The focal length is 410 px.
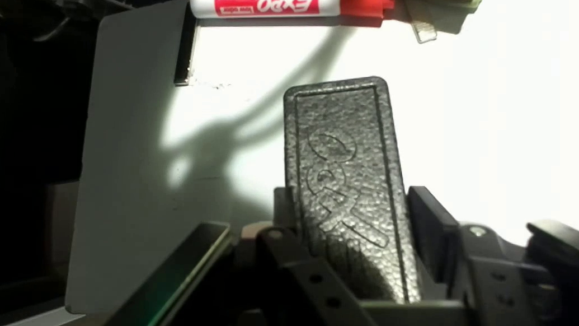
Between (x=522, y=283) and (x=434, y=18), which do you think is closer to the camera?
(x=522, y=283)

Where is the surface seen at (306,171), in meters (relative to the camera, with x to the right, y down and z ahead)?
(0.007, 0.004, 0.180)

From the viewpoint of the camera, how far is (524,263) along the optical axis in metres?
0.120

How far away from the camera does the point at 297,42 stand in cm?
24.4

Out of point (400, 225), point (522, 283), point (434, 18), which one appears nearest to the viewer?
point (522, 283)

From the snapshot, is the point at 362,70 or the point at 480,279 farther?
the point at 362,70

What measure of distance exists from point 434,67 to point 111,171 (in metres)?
0.202

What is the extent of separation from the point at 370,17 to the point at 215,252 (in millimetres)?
171

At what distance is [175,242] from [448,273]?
0.511 ft

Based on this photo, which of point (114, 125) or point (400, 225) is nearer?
point (400, 225)

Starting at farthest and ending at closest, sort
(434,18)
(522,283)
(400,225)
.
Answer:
(434,18)
(400,225)
(522,283)

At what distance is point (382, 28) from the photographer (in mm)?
231

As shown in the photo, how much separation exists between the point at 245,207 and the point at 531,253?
14.7cm

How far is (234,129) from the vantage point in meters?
0.244

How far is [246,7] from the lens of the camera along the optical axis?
0.243m

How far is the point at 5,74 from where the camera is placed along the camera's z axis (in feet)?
1.151

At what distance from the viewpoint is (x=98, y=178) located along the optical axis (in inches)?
10.24

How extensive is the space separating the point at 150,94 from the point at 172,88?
0.016 meters

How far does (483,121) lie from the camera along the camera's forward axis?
207mm

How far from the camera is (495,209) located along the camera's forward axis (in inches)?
7.63

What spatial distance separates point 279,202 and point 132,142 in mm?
150

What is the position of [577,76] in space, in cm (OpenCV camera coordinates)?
(13.7, -4.1, 19.9)

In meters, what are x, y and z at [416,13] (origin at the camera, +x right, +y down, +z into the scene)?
(0.069, -0.081, 0.226)
